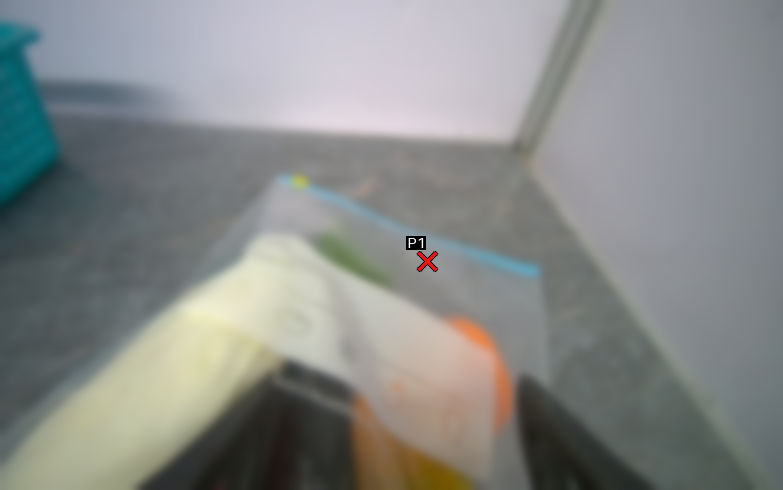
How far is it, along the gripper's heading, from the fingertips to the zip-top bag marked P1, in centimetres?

15.3 cm

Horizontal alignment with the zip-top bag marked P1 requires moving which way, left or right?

right

